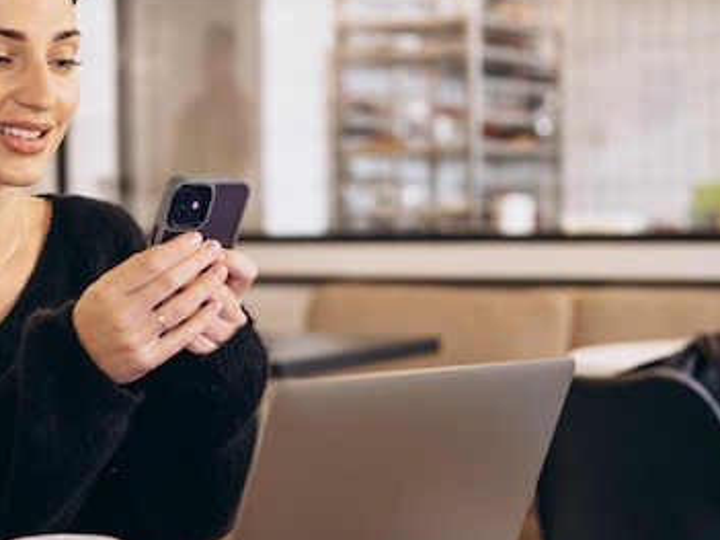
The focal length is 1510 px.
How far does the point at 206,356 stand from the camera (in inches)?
49.4

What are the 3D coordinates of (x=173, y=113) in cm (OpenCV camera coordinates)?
(-85, -71, 682)

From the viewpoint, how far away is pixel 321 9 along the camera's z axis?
717cm

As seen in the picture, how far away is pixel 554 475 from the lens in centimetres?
250

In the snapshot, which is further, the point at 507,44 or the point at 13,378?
the point at 507,44

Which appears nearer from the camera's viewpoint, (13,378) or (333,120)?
(13,378)

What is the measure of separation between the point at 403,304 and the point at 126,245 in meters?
3.02

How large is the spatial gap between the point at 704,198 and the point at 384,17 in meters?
1.74

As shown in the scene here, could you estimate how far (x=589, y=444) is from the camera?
238cm

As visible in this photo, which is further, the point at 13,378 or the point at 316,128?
the point at 316,128

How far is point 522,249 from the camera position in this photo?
15.4 ft

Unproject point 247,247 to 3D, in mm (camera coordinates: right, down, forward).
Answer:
(-388, -78, 5193)

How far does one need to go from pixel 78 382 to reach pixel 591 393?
133cm

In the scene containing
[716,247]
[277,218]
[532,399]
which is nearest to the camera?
[532,399]

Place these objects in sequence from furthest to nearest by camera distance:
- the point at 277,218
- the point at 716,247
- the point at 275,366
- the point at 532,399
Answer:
the point at 277,218 > the point at 716,247 > the point at 275,366 > the point at 532,399

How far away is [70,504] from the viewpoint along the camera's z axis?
1243mm

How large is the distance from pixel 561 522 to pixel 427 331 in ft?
6.66

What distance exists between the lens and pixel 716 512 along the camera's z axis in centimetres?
230

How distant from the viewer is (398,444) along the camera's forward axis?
98 centimetres

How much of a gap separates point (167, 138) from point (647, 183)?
2442 millimetres

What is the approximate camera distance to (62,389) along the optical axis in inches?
43.0

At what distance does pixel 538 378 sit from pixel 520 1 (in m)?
6.82

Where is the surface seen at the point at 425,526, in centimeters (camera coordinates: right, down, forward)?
(5, 18, 105)
